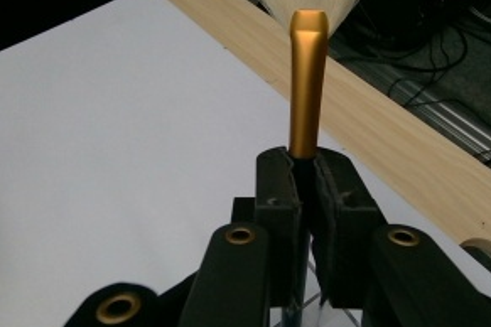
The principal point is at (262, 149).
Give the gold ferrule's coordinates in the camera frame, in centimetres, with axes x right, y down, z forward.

1.1, -2.9, 8.4

